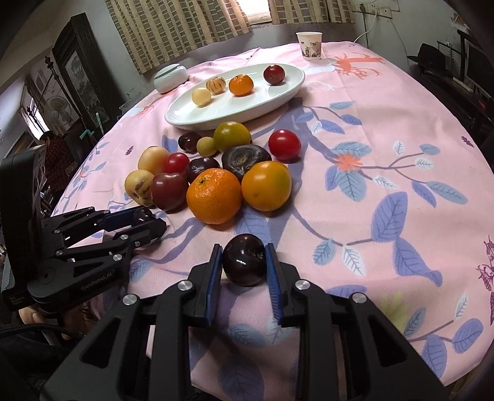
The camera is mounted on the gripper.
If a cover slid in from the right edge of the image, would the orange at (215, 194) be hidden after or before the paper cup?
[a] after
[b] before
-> a
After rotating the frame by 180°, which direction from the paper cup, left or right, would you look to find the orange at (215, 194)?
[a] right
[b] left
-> a
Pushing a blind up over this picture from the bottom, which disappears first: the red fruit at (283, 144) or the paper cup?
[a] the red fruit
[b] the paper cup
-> a
